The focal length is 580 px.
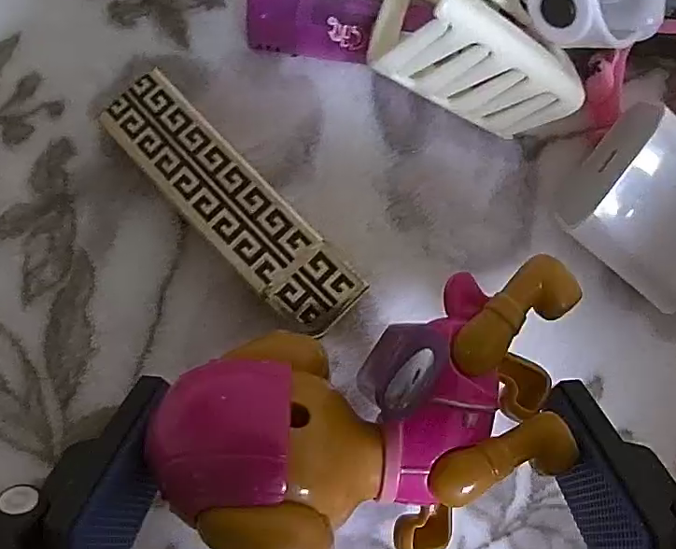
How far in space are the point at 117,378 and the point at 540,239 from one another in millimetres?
121

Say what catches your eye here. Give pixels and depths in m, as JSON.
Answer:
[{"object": "gold patterned bar", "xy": [232, 198], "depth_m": 0.133}]

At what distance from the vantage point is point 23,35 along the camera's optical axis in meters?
0.15

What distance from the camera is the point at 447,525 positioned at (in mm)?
109

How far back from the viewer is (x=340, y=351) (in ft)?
0.48

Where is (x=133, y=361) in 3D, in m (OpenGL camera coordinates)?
(-0.053, -0.023, -0.142)

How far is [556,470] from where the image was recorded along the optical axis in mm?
95

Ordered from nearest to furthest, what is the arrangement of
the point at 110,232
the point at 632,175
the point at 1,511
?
the point at 1,511, the point at 632,175, the point at 110,232

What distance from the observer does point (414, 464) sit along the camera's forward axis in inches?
3.72

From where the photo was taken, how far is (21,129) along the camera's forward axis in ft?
0.48

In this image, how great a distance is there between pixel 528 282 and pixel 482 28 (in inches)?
2.25

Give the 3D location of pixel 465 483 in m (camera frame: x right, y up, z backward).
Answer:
(0.021, -0.034, -0.088)

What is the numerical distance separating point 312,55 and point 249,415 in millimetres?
104

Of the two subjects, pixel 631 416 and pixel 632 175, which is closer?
pixel 632 175

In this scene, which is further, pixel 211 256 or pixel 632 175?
pixel 211 256

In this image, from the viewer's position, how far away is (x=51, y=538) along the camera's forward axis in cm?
6.9

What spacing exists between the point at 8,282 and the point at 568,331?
15.7 centimetres

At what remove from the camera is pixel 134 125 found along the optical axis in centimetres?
13.4
